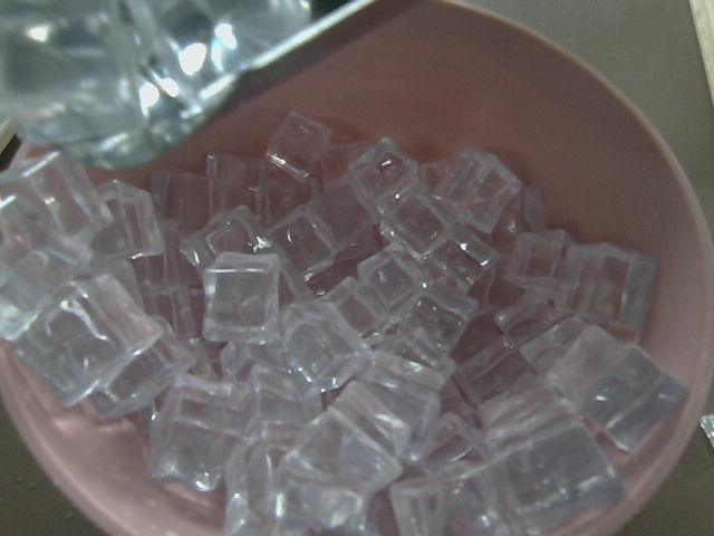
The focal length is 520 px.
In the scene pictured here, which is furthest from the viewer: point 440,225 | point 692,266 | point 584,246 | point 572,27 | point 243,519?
point 572,27

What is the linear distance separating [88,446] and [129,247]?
0.075m

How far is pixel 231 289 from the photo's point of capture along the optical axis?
6.84 inches

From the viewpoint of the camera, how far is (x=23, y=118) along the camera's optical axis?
0.477 ft

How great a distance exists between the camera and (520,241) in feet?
0.676

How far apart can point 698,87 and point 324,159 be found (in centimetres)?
26.3

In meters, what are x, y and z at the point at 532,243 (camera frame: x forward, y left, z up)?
(0.203, -0.069, 0.011)

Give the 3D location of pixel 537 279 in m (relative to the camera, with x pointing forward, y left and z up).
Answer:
(0.198, -0.069, -0.003)

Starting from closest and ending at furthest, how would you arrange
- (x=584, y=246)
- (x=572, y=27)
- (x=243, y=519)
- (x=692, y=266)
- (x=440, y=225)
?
(x=243, y=519)
(x=692, y=266)
(x=584, y=246)
(x=440, y=225)
(x=572, y=27)

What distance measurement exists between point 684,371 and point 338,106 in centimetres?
16.4

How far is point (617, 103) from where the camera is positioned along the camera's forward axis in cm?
17.8

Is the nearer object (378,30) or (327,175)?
(378,30)

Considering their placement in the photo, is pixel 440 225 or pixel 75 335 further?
pixel 440 225

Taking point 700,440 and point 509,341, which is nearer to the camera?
point 509,341

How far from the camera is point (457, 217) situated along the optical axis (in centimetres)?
21.2

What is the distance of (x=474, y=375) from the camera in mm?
195

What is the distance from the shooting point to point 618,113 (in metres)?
0.178

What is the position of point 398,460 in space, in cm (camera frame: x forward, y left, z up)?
(12.7, -1.0, -4.6)

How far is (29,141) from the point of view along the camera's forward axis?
15.0cm

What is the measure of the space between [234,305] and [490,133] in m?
0.127

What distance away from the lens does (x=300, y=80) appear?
8.77 inches

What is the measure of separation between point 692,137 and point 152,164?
0.990ft

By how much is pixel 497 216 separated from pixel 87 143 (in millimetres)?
149
